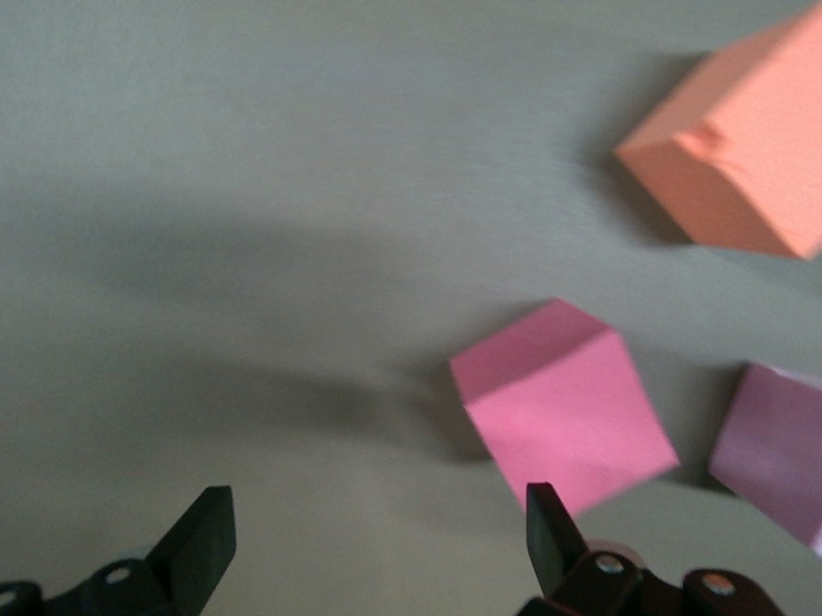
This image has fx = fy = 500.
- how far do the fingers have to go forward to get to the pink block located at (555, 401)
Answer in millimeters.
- 13 mm
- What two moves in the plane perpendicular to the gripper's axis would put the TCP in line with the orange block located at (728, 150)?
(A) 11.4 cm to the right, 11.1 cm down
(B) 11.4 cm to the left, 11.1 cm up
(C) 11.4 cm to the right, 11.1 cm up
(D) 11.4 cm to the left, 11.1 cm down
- C
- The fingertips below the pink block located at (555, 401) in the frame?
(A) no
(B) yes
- B
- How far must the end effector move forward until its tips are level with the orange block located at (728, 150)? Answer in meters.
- 0.009 m
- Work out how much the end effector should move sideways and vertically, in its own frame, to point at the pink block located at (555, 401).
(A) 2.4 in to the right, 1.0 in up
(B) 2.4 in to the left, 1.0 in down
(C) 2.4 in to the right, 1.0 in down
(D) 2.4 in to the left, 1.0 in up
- A
